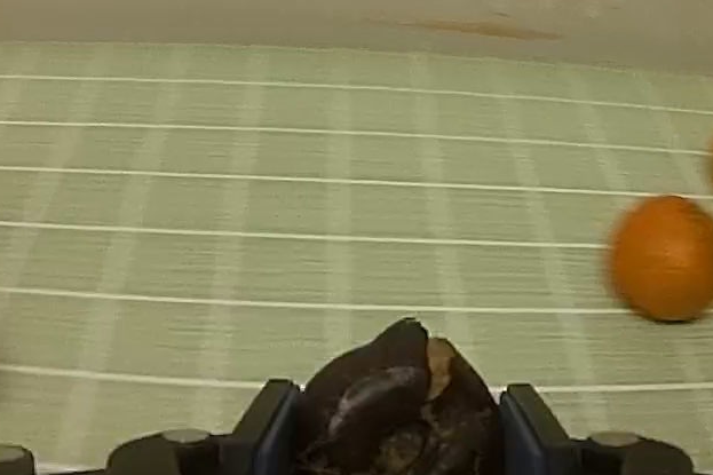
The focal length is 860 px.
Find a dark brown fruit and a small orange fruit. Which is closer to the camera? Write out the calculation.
Dark brown fruit: at (396, 422), depth ≈ 13.0 cm
Small orange fruit: at (668, 256), depth ≈ 25.7 cm
Compare the depths: 13.0 < 25.7
Closer: dark brown fruit
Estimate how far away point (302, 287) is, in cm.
27.0
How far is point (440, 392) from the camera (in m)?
0.133
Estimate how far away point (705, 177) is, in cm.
34.7
